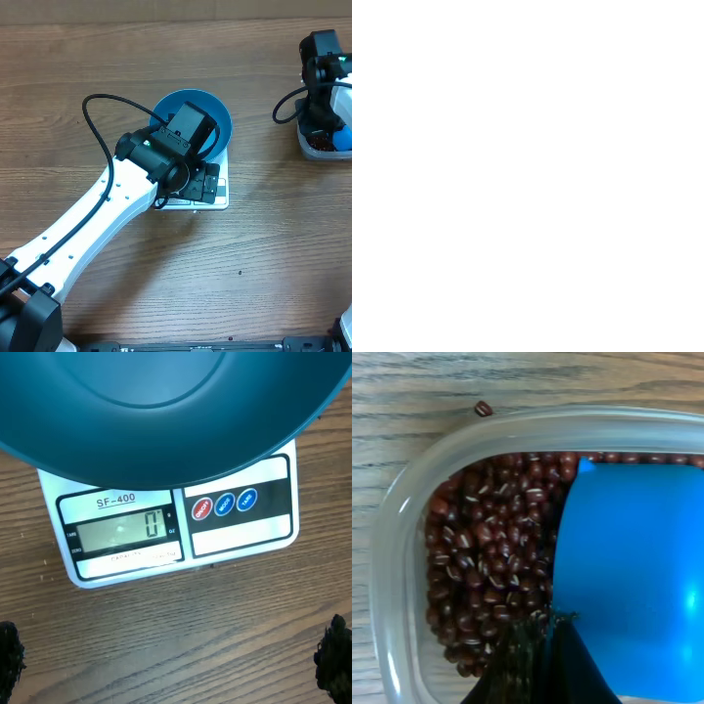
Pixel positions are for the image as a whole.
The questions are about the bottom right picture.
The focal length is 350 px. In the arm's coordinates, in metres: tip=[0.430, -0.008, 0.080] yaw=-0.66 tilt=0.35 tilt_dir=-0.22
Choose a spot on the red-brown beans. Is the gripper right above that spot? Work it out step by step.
Red-brown beans: at (487, 574)
Going straight down, the gripper lands at: (517, 572)
Error right in the picture ≈ -0.011 m
Error up in the picture ≈ 0.001 m
Picture right, in the arm's axes = (cos(yaw), sin(yaw)) = (cos(-0.66), sin(-0.66)) = (0.790, -0.613)
Picture up, in the arm's axes = (-sin(yaw), cos(yaw)) = (0.613, 0.790)
Move = error right * picture right + error up * picture up = -0.011 * (0.790, -0.613) + 0.001 * (0.613, 0.790) = (-0.008, 0.008) m
New position = tip + move = (0.430, -0.008) + (-0.008, 0.008) = (0.422, 0.000) m
Distance to move = sqrt((-0.008)^2 + 0.008^2) = 0.011 m
Lined up (within 0.02 m)? 0.011 < 0.02, so yes
